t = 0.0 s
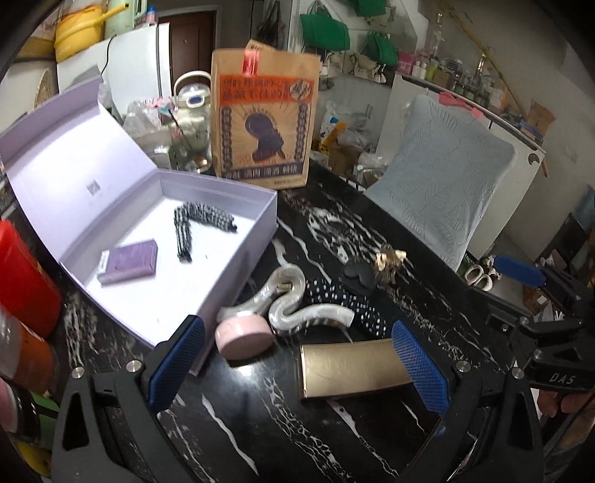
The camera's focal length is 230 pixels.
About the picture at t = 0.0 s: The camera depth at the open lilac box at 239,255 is 21.8 cm.
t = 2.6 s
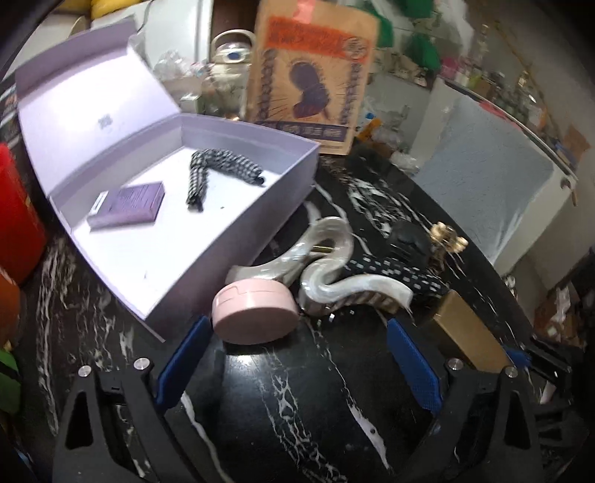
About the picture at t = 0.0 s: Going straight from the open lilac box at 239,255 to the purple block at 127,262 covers 15.8 cm.
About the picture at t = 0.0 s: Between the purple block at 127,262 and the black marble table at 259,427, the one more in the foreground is the black marble table.
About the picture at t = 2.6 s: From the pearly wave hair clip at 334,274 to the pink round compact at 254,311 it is 6.1 cm.
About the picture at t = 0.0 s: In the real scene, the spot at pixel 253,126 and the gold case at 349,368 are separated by 31.8 cm, point to point.
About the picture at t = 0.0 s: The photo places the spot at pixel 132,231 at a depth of 28.7 cm.
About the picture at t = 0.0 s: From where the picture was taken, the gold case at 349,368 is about 16.4 cm away.
